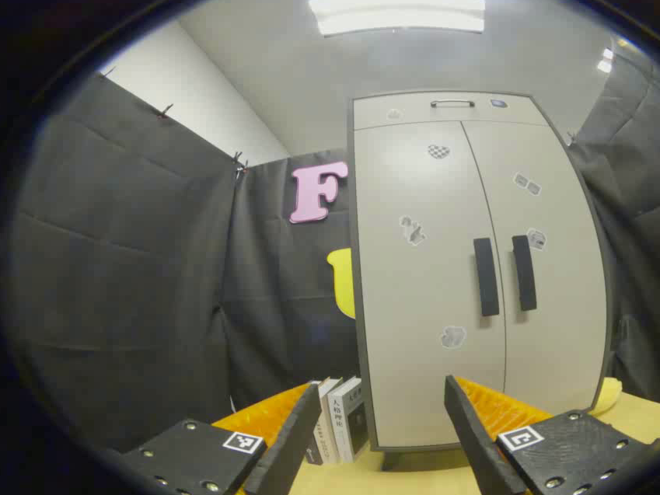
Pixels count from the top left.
Operator: Check the photo: how much farther is the surface at (280,315) than the handle at (451,103) (m)?
Robot: Close to 0.596 m.
Operator: How far does the camera sit from the pale grey double-door shoe cabinet at (427,289) (m)?
Robot: About 0.416 m.
Operator: Estimate how far from the lens the surface at (385,374) is. Use m.
Robot: The depth is 0.406 m.
Operator: ok so the surface at (400,161) and the surface at (271,216), which one is further away from the camera in this shot
Robot: The surface at (271,216) is further.
Operator: Roughly how far is the surface at (280,315) from the pale grey double-door shoe cabinet at (427,289) in the actual scene (m)?
Robot: About 0.832 m.
Operator: What's the camera depth reading for the surface at (490,221) (m)?
Robot: The camera is 0.399 m from the surface at (490,221).
